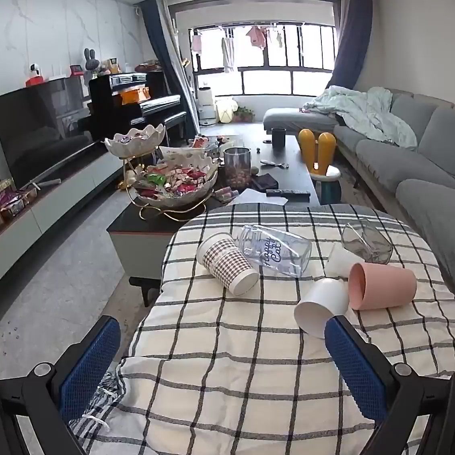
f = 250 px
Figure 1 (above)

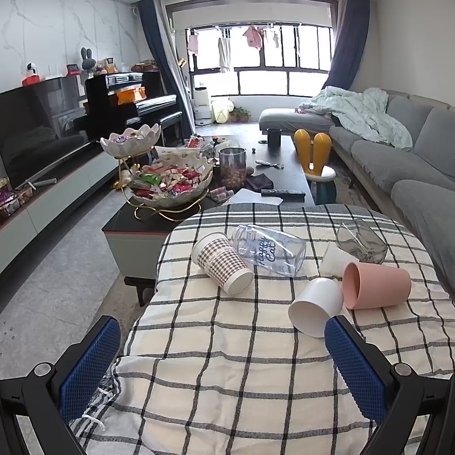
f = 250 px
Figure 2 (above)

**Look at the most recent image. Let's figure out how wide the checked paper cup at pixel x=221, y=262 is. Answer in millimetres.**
roughly 56 millimetres

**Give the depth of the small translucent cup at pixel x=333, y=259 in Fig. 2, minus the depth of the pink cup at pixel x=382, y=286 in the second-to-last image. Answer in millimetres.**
87 millimetres

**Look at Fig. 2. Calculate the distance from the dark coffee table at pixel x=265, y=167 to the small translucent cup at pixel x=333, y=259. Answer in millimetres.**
roughly 795 millimetres

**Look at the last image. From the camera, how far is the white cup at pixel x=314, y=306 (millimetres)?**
roughly 290 millimetres

